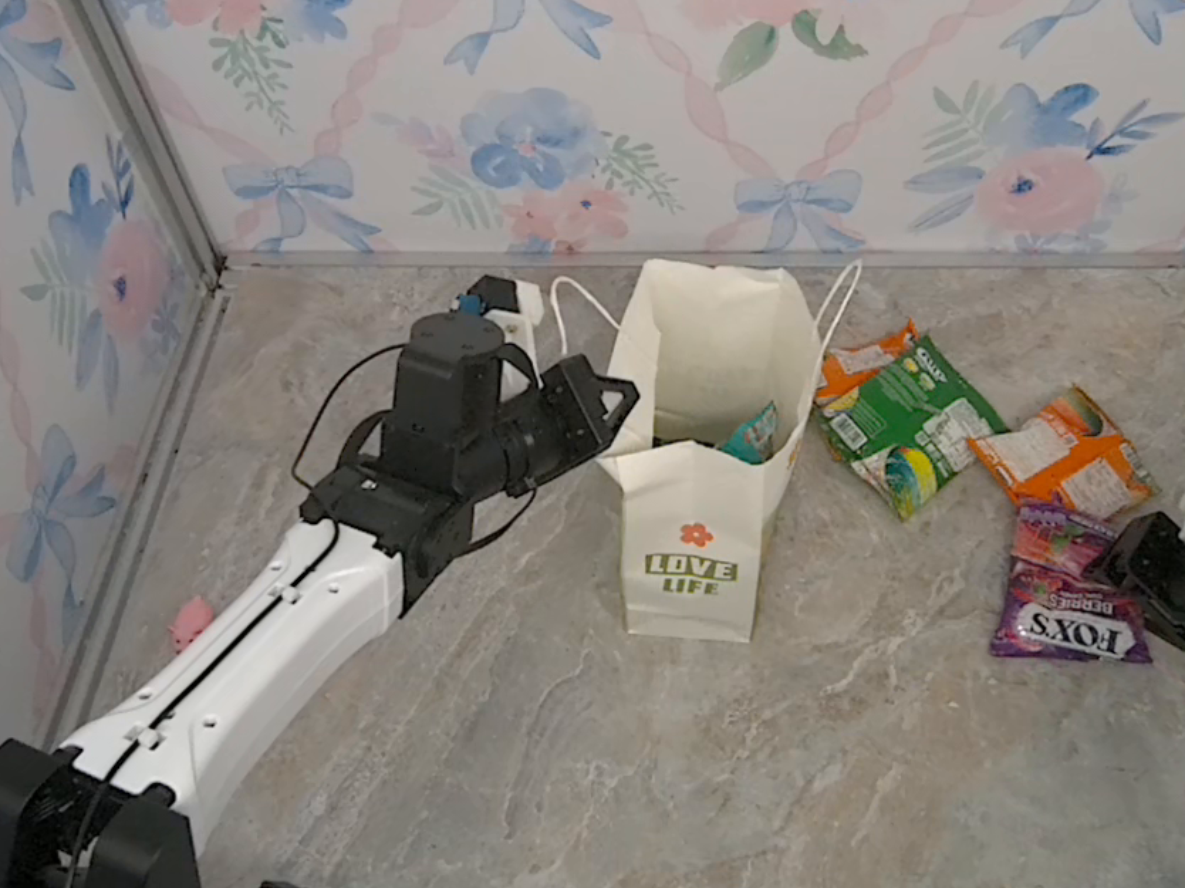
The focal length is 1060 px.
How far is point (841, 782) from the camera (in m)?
0.861
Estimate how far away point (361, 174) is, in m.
1.180
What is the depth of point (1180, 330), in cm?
117.8
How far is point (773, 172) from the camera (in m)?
1.181
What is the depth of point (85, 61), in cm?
101.6
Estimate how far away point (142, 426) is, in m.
1.149
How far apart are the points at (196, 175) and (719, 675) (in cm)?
78.2
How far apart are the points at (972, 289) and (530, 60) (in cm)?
55.3
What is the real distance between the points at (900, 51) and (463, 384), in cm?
65.6
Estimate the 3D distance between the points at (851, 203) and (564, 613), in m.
0.582
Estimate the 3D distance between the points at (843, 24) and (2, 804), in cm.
92.4
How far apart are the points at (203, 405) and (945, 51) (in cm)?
84.5
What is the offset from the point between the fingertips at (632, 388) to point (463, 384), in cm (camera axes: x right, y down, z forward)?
-9.6, -0.6, -19.1
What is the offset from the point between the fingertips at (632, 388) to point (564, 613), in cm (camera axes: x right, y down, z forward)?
-6.4, 20.4, 13.9
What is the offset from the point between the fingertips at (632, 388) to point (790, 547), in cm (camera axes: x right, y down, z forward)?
14.5, 15.3, 18.6
